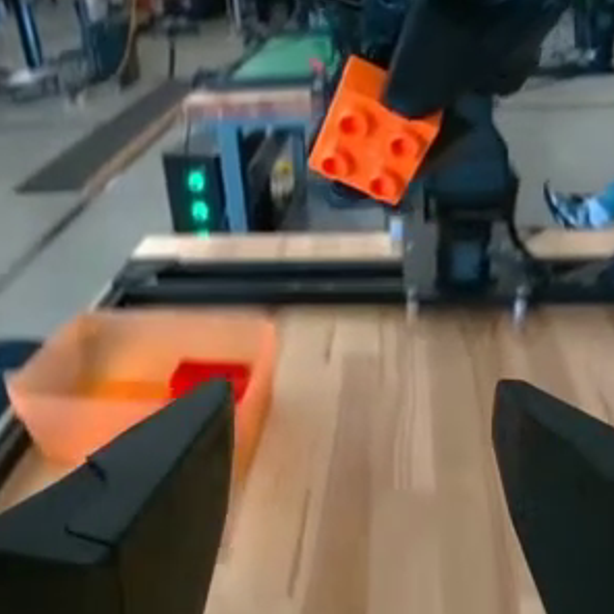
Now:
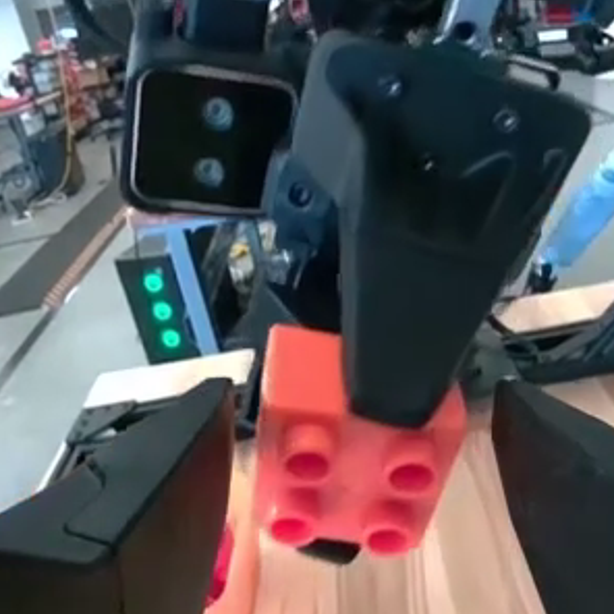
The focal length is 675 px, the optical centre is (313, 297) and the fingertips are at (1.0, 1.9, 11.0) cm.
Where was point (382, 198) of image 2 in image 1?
[437, 3]
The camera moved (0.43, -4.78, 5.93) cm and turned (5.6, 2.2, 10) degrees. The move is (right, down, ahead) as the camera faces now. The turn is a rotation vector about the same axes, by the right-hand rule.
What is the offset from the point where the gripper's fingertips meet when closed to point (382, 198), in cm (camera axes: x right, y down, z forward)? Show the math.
Match in image 1: (437, 3)
Lens distortion: small
Corrected for the turn = (437, 3) rotated by (-5.6, -2.2, -10) degrees = (361, 66)
Parallax in y = 66 − 198 = -132 px
Pixels from centre = 66 − 297 = -231 px
Depth = (focal length × move down − pixels from centre × move ahead) ÷ parallax = (675 × (-4.78) − (-231) × 5.93) ÷ (-132) = (-3226.5 − (-1369.83)) ÷ (-132) = -1856.67 ÷ (-132) = 14.1 cm
Right of the camera = (x − centre x) × depth ÷ focal length = (382 − 313) × 14.1 ÷ 675 = 1.4 cm
Down from the camera = (y − centre y) × depth ÷ focal length = (198 − 297) × 14.1 ÷ 675 = -2.1 cm
From the fingertips = (right, down, depth) − fingertips = (1.4, -2.1, 14.1) − (1.0, 1.9, 11.0) = (0.4, -4.0, 3.1) cm
Between the fingers? no
